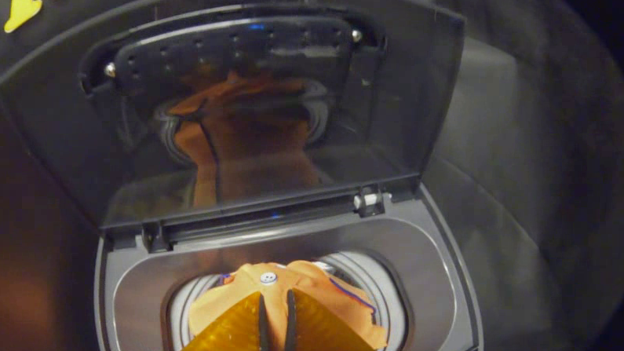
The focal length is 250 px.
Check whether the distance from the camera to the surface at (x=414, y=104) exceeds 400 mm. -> No.
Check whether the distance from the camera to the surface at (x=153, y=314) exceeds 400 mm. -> No.
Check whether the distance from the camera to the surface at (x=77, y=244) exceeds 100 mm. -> Yes.
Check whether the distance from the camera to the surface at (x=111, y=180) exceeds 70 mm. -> Yes.
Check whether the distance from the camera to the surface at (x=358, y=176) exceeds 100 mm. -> Yes.
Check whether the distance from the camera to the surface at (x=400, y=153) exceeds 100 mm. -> Yes.
